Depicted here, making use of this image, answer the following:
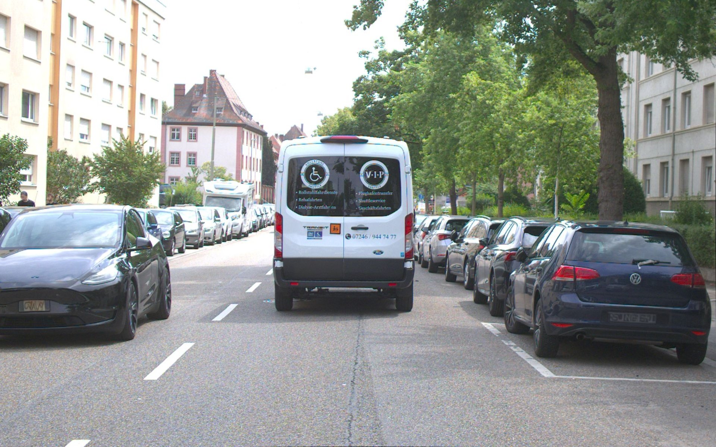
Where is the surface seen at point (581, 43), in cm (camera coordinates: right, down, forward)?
(600, -464, 3402)

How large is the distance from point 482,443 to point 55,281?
7434 mm

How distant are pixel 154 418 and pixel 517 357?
5147 millimetres

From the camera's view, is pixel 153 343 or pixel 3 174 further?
pixel 3 174

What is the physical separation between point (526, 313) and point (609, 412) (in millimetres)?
5523

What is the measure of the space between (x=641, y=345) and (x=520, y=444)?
463cm

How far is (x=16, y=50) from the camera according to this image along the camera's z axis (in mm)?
52242

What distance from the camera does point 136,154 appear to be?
7173cm

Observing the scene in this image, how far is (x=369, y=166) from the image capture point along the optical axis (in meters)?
17.2

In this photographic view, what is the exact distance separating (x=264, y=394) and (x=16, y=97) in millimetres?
45001

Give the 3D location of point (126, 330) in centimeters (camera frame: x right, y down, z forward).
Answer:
(-284, 138, 1584)

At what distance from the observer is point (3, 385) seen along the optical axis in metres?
11.1

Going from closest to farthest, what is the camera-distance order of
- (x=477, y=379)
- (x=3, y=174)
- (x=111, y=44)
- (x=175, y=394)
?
(x=175, y=394), (x=477, y=379), (x=3, y=174), (x=111, y=44)

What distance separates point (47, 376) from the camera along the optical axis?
11725mm

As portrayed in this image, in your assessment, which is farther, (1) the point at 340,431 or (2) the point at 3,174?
(2) the point at 3,174

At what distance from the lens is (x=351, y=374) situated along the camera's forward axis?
38.4 ft

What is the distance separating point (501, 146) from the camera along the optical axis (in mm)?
54739

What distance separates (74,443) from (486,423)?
2911 millimetres

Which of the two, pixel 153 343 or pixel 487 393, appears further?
pixel 153 343

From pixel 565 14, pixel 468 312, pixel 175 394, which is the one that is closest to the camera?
pixel 175 394

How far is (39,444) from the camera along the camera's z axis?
8.43 metres

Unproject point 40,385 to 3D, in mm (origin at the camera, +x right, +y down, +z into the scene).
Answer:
(-2738, 1438, 11112)

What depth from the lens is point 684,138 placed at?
194 ft
